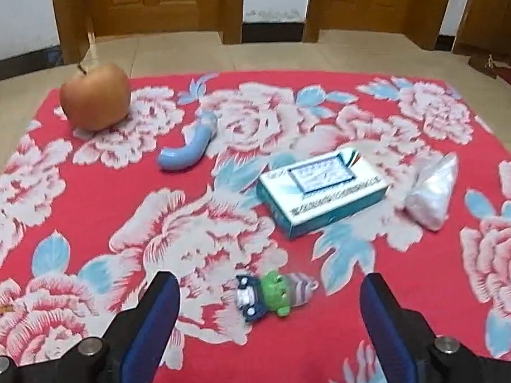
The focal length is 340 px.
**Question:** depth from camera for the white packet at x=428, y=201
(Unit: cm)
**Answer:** Roughly 24.1 cm.

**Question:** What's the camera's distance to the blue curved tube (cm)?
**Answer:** Roughly 26.6 cm.

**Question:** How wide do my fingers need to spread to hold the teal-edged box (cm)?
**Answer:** Roughly 5.3 cm.

